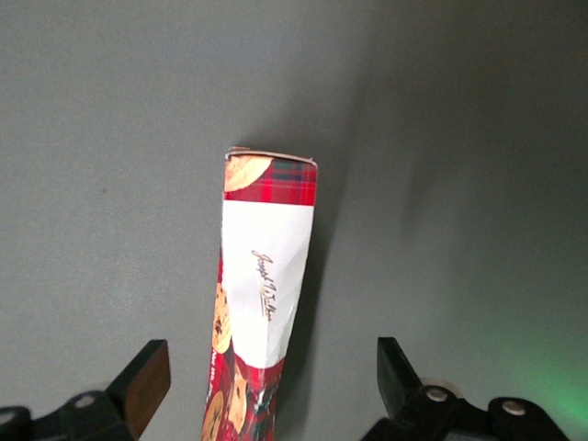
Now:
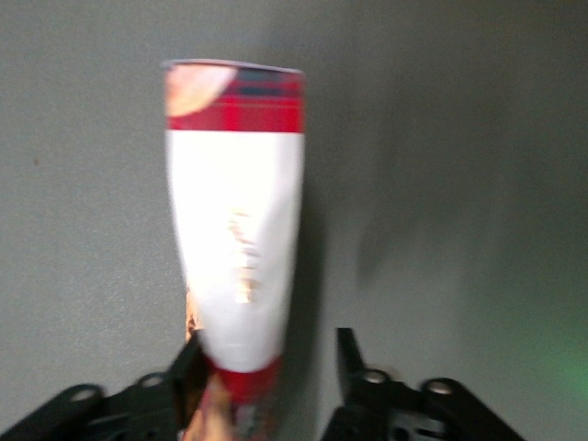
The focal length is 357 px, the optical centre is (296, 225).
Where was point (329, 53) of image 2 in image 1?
[340, 117]
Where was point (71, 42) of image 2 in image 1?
[139, 100]
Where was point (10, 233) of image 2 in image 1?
[80, 245]
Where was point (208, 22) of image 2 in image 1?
[247, 88]
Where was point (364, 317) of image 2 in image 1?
[354, 324]
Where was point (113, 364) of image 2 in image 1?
hidden
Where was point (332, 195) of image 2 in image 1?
[335, 227]
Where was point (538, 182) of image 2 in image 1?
[501, 225]
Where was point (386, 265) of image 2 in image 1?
[374, 284]
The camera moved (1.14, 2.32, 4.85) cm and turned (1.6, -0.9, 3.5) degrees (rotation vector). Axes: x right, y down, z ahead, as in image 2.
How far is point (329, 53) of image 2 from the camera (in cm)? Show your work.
Match in image 1: (340, 117)
Lens distortion: small
Without the rotation = (340, 117) rotated by (-1.6, 0.9, -3.5) degrees = (339, 125)
Shift in y = 125 − 53 = 72 px
Pixels from centre = 125 − 225 = -100 px
Depth = (focal length × move down − pixels from centre × move ahead) ÷ shift = (357 × 2.32 − (-100) × 4.85) ÷ 72 = (828.24 − (-485)) ÷ 72 = 1313.24 ÷ 72 = 18.2 cm
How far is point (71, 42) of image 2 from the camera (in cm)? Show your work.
Match in image 1: (139, 100)
Lens distortion: small
Without the rotation = (139, 100) rotated by (-1.6, 0.9, -3.5) degrees = (140, 121)
Shift in y = 121 − 42 = 79 px
Pixels from centre = 121 − 225 = -104 px
Depth = (focal length × move down − pixels from centre × move ahead) ÷ shift = (357 × 2.32 − (-104) × 4.85) ÷ 79 = (828.24 − (-504.4)) ÷ 79 = 1332.64 ÷ 79 = 16.9 cm
